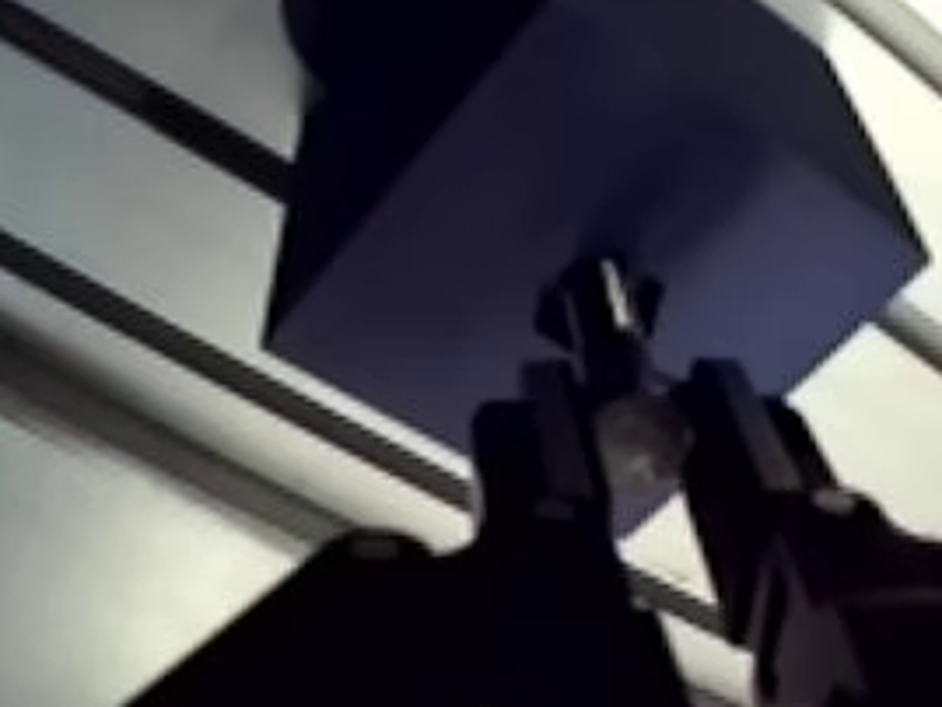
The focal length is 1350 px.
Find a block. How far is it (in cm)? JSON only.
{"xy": [565, 138], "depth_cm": 18.5}
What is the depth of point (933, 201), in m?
0.270
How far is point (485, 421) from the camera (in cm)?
16.7
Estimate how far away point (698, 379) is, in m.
0.168
